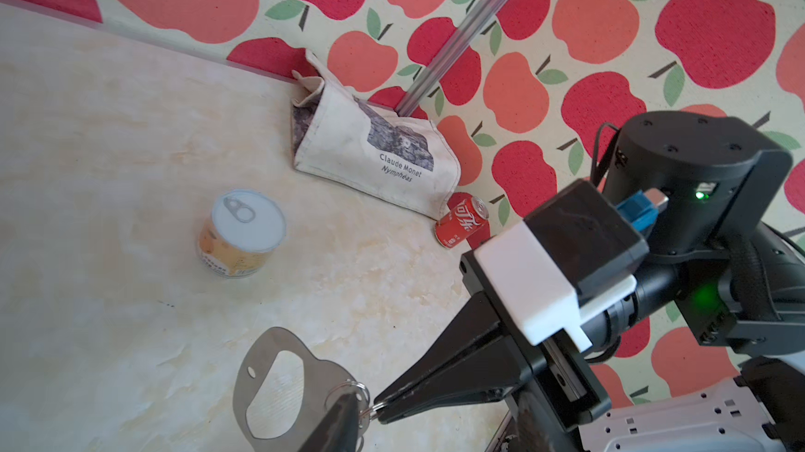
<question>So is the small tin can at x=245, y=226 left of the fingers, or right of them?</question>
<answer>left</answer>
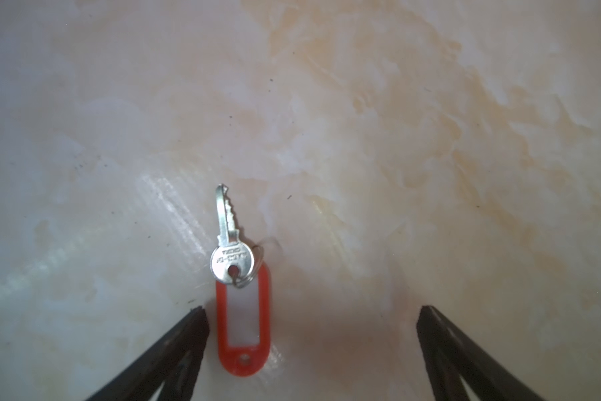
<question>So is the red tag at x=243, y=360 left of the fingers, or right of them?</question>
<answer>left</answer>
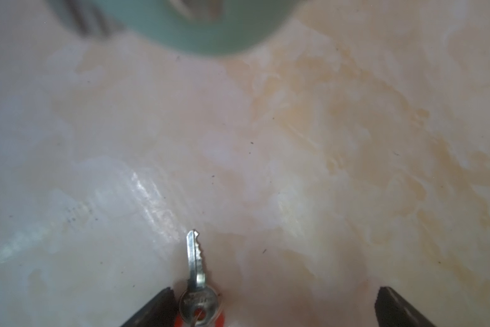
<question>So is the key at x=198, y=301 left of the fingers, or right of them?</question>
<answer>left</answer>
